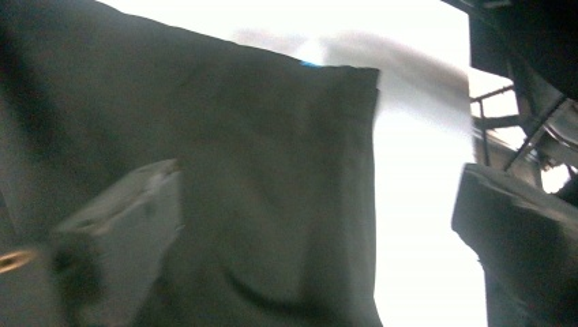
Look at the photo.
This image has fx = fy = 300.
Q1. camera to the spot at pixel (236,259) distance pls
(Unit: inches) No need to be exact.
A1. 5 inches, roughly.

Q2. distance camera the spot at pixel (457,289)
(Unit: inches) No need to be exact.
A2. Looks like 6 inches.

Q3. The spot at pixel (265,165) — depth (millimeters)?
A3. The spot at pixel (265,165) sits about 164 millimeters away.

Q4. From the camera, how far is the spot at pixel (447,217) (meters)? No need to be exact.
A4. Close to 0.18 meters.

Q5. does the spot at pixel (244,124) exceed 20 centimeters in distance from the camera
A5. No

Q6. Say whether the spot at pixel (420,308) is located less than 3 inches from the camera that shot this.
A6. No

